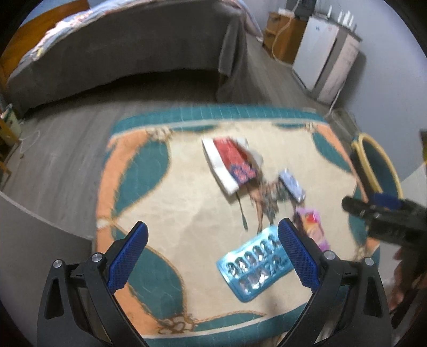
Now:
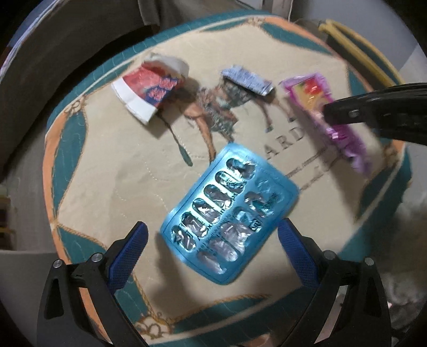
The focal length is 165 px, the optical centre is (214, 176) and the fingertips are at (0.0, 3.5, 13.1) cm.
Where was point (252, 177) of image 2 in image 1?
[278, 247]
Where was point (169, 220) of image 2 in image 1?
[225, 258]
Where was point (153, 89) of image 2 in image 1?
[237, 168]
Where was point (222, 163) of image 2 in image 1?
[266, 236]
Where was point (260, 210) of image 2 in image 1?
[277, 265]
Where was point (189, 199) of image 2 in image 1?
[243, 250]
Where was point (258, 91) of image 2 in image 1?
[296, 197]
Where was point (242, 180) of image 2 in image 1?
[273, 248]
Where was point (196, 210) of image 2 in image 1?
[245, 257]
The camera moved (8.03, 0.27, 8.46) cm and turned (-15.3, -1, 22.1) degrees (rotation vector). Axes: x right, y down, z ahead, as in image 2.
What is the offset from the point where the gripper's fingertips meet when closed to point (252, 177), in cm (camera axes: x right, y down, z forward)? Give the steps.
Same point in image 1: (278, 247)
Lens distortion: too large to triangulate
Depth by eye ≈ 11.7 cm
Right of the camera = (x - centre x) × depth / focal length = (252 - 214) × 11.7 / 165 = 2.7 cm
Down from the camera = (y - centre y) × depth / focal length = (177 - 176) × 11.7 / 165 = 0.1 cm
Offset = (right, down, depth) - fingertips = (2.7, 0.1, 11.7) - (0.0, 3.5, 13.1) = (2.7, -3.4, -1.4) cm
Is that point where the fingertips would close? no
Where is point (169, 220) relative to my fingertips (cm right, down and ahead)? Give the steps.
Same point in image 1: (225, 258)
Lens distortion: too large to triangulate
Depth by eye ≈ 11.9 cm
Right of the camera ≈ -3.4 cm
Down from the camera ≈ 3.4 cm
Offset = (right, down, depth) - fingertips = (-3.4, 3.4, 11.9) - (0.0, 3.5, 13.1) = (-3.4, -0.1, -1.2) cm
Is that point where the fingertips would close? maybe
